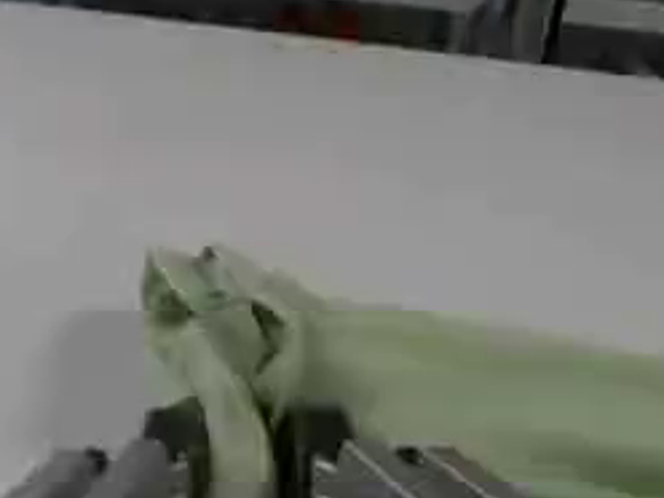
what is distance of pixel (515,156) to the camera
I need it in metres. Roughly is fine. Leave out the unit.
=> 0.46
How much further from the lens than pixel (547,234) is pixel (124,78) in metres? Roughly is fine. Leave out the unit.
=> 0.10
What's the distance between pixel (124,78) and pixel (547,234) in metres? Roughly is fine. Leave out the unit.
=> 0.24
